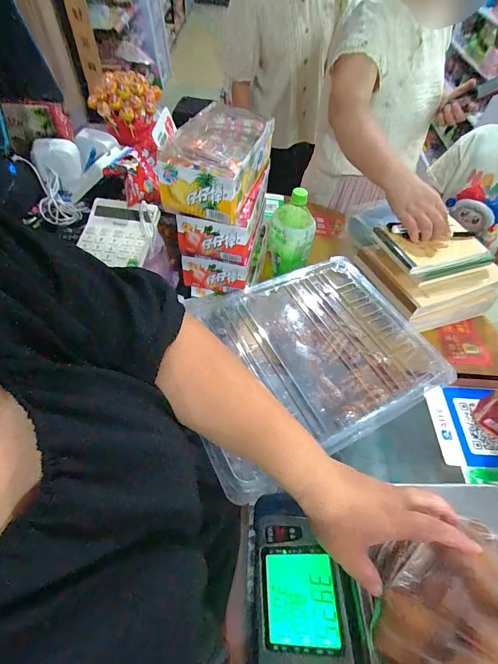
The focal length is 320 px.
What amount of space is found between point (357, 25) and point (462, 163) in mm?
554

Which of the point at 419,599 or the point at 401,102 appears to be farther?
the point at 401,102

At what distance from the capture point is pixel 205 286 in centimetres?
64.1

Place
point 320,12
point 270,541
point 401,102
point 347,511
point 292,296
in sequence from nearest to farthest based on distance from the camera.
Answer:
point 347,511, point 270,541, point 292,296, point 401,102, point 320,12

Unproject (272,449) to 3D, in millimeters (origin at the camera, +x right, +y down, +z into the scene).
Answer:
(22, 114, 314)

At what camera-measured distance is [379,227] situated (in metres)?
0.693

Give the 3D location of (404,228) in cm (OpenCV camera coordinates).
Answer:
(32.0, -21.3, 66.4)

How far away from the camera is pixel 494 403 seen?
562mm

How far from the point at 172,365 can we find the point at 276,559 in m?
0.313

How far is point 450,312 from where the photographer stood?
2.287 feet

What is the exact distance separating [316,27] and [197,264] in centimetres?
91.9

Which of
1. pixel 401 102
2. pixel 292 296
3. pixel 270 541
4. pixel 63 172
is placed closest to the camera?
pixel 270 541

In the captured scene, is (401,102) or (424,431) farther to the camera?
(401,102)

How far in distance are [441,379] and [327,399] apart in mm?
180

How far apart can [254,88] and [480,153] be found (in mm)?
878

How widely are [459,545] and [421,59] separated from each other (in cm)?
118.3

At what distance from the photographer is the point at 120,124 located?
2.340 feet

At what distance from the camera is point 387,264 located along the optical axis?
679mm

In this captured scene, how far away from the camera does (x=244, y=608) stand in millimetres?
427

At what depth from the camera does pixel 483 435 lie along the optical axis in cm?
60.0

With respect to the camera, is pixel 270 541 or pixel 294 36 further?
pixel 294 36

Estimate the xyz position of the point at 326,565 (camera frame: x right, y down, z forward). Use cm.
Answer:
(9.7, 29.2, 40.5)

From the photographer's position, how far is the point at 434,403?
2.028 ft
